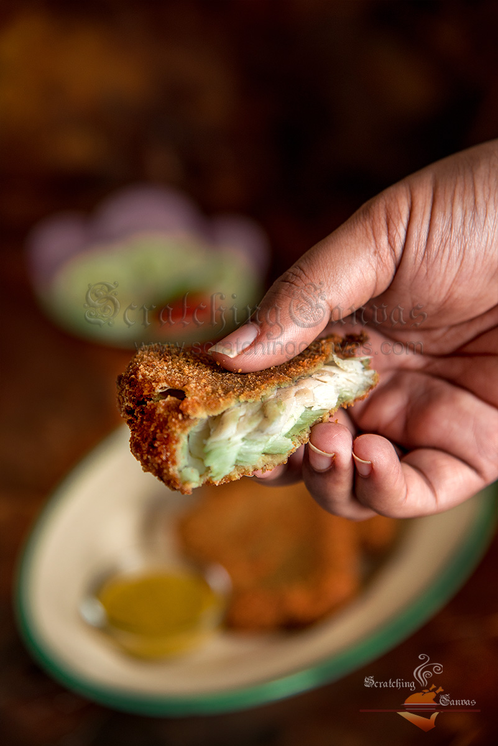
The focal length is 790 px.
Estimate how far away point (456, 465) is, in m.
0.30
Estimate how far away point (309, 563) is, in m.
0.40
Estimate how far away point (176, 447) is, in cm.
23.6
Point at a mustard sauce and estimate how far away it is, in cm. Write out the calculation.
Position in the image: (160, 611)
Edge pixels: (105, 612), (223, 609)
Size in pixels = √((223 - 105)² + (612 - 609)²) = 118 px
Physical size ≈ 5.7 cm
Distance from the camera = focal length × physical size / size in pixels = 790 × 5.7 / 118 = 38.2 cm
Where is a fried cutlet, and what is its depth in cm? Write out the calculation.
Position in the image: (232, 409)
Edge pixels: (131, 429), (375, 380)
Size in pixels = √((375 - 131)² + (429 - 380)²) = 249 px
Physical size ≈ 7.9 cm
Distance from the camera = focal length × physical size / size in pixels = 790 × 7.9 / 249 = 25.1 cm
